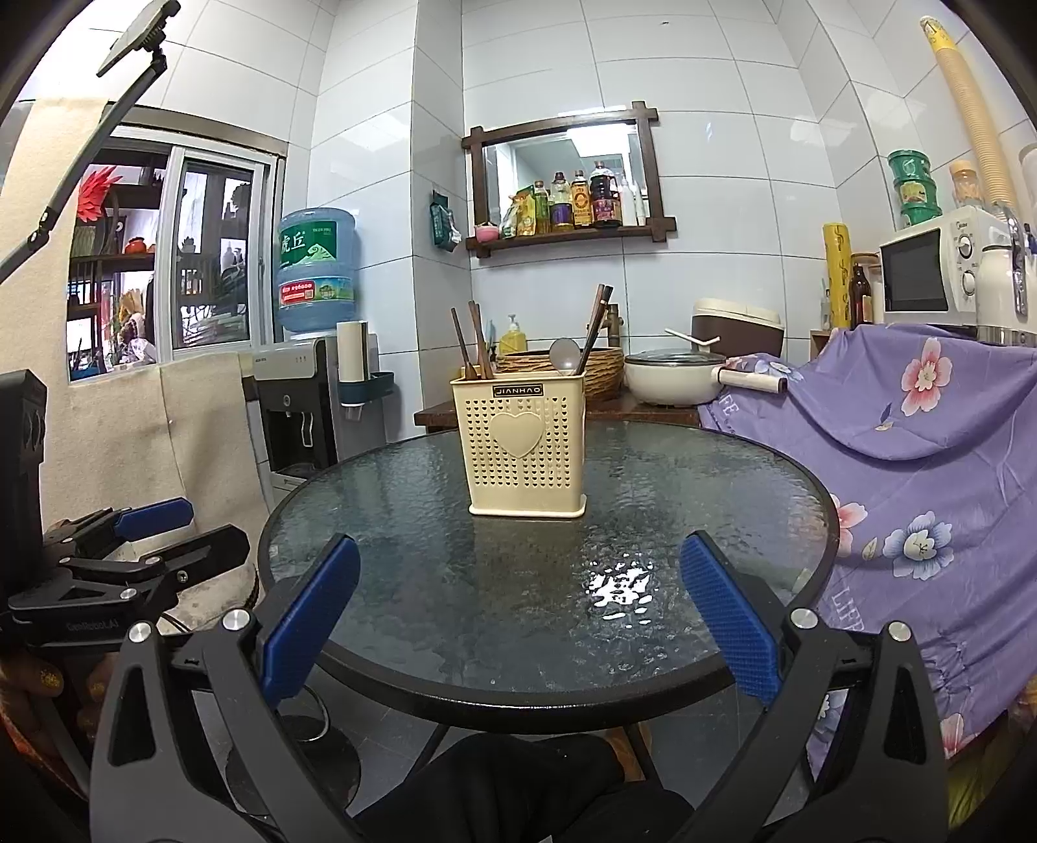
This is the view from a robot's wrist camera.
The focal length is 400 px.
1. Tell me the move, in the camera's own directions (left/right, up/down, forward/back), that brings the woven basket at (603,376) to where the matt cream perforated plastic caddy at (520,423) is. I need it in centimetres. Use signs: + is right and down and forward. Answer in JSON.
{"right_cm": -22.9, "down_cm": 12.0, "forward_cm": -65.4}
2. Is the measured width of the matt cream perforated plastic caddy below 9 cm? Answer in JSON.
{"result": false}
